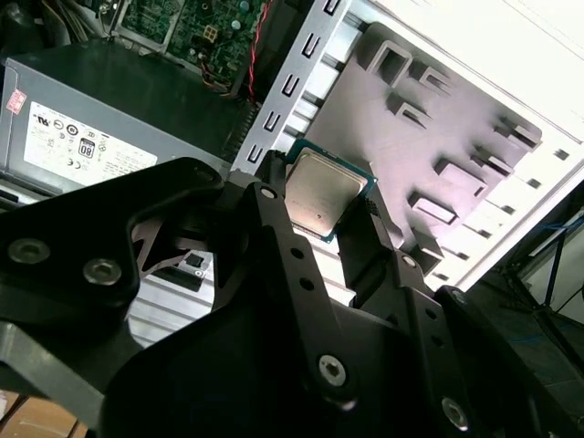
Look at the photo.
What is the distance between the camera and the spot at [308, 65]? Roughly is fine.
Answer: 7 in
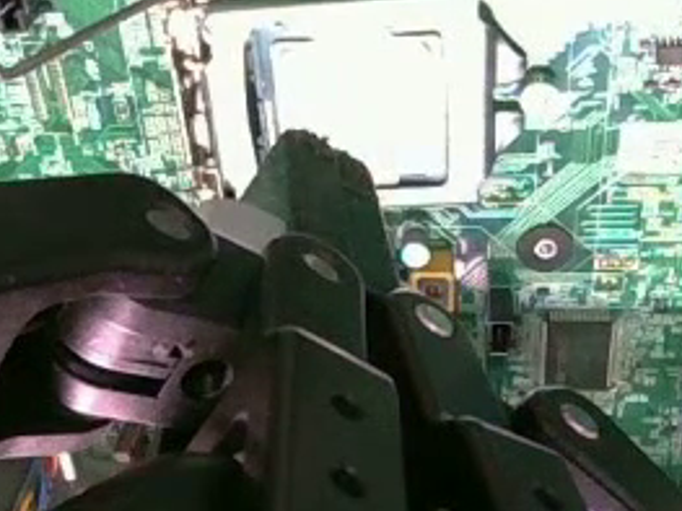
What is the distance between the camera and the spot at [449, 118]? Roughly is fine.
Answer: 8 in
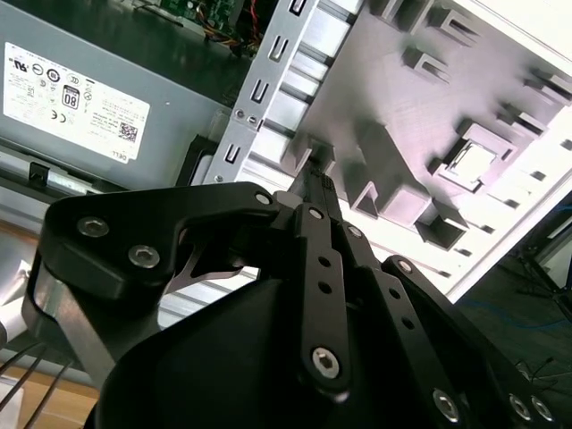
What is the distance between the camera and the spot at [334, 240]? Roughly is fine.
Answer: 5 in
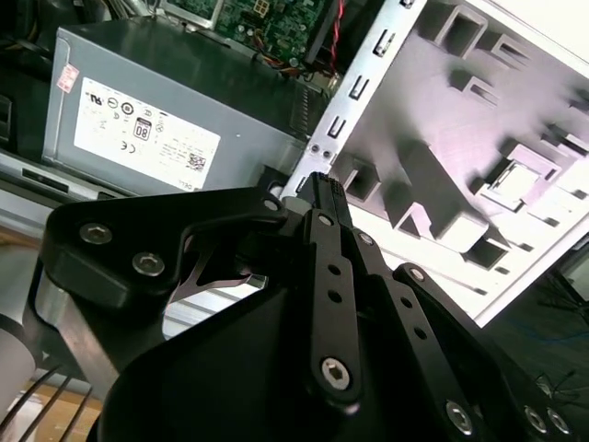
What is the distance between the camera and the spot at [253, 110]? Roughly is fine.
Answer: 8 in
